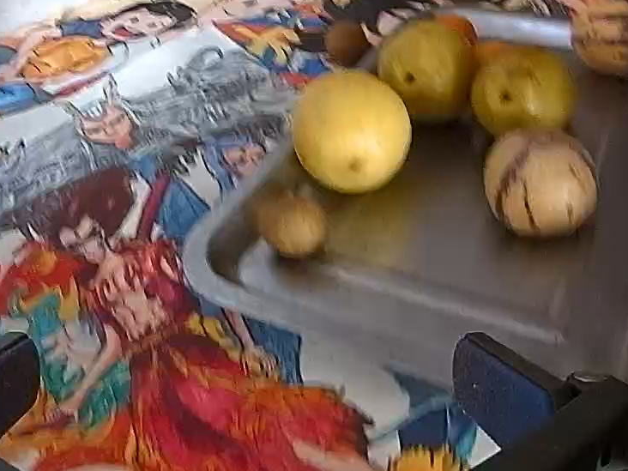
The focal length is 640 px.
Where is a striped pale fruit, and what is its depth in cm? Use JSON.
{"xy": [541, 183], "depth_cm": 23.9}
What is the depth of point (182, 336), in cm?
25.4
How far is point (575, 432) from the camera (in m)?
0.07
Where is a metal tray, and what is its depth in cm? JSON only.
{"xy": [454, 280], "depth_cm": 25.0}
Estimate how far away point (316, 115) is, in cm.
28.8
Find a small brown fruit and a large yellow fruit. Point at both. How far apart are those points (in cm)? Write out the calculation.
Small brown fruit: at (292, 224), depth ≈ 26.7 cm
Large yellow fruit: at (353, 131), depth ≈ 27.9 cm
Offset in the image plane ≈ 4.8 cm
Depth offset = 27.9 - 26.7 = 1.2 cm
Distance = √(offset in the image plane² + depth offset²) = √(4.8² + 1.2²) = 4.9 cm
